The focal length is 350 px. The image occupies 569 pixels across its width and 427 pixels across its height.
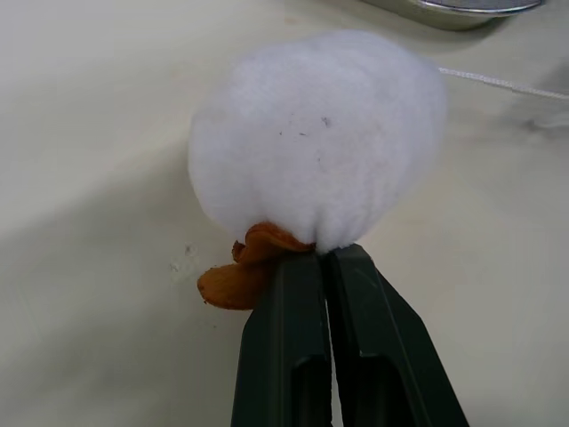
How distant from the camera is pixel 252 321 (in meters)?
0.066

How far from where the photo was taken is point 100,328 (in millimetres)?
102

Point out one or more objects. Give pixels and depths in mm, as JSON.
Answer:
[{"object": "white puff", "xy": [316, 143], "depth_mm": 81}]

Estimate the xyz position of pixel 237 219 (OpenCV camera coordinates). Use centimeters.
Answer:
(-1.2, 0.1, 8.8)

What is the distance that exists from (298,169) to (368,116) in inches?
0.91

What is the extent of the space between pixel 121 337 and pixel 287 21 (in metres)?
0.181

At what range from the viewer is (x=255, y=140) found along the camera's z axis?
0.084 meters

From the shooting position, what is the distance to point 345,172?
0.081m

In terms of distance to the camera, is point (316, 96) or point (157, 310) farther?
point (157, 310)

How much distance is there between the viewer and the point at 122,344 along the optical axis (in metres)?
0.099

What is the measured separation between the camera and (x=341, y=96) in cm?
8.5

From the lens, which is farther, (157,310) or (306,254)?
(157,310)

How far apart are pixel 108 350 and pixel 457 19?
219 mm

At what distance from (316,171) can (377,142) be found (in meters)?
0.018

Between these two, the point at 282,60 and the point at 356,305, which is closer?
the point at 356,305

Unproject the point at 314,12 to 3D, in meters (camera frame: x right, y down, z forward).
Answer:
(0.016, -0.119, 0.203)

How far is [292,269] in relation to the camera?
0.238 feet

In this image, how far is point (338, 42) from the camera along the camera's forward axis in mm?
99
